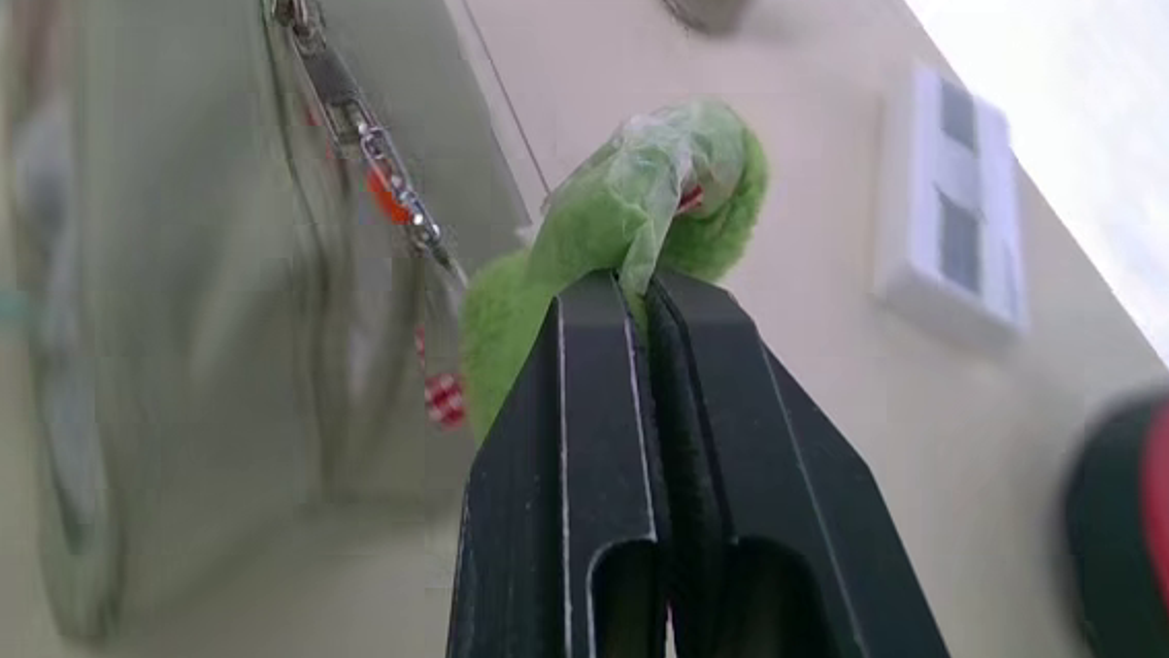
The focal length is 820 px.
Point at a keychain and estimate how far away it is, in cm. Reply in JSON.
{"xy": [629, 205], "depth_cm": 9.4}
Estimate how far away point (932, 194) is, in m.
0.431
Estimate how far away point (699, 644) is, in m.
0.062
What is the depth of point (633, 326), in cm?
7.7
